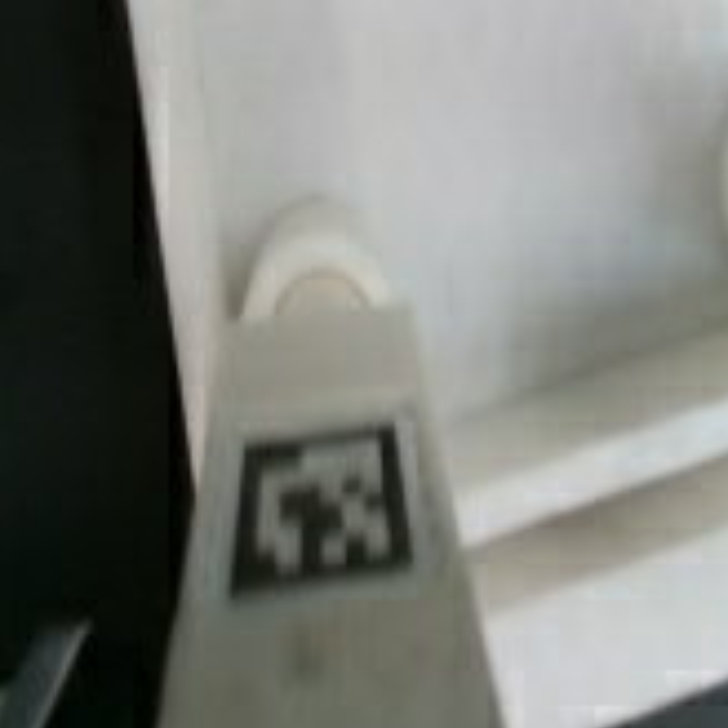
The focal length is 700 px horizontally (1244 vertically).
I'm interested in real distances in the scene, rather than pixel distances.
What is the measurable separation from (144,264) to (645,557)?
113 mm

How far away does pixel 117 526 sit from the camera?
164 mm

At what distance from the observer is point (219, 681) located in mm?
69

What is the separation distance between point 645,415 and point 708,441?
13mm

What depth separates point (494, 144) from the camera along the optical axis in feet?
0.511

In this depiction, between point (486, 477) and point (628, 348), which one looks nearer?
point (486, 477)

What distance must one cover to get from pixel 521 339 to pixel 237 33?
0.074m

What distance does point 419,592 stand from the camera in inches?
2.90

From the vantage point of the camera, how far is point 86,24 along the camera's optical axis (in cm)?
14.8

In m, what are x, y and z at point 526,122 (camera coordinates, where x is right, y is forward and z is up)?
(0.037, 0.155, 0.031)

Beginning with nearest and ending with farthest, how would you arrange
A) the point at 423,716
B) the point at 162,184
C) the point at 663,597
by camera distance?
1. the point at 423,716
2. the point at 162,184
3. the point at 663,597

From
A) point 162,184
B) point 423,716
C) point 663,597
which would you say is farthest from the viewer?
point 663,597

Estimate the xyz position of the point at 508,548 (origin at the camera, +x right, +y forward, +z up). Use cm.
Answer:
(3.0, 14.6, -2.2)

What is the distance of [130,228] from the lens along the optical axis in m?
0.154

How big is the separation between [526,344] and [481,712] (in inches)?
4.15

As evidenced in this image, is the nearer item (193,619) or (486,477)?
(193,619)

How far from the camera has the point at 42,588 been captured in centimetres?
16.5

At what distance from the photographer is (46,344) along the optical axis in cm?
15.7

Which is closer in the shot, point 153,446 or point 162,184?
point 162,184

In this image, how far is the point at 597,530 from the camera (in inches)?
5.79

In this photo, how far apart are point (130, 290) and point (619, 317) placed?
11.2cm

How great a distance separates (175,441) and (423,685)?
0.353 ft

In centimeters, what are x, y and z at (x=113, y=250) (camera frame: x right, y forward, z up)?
(-5.3, 15.5, 1.4)
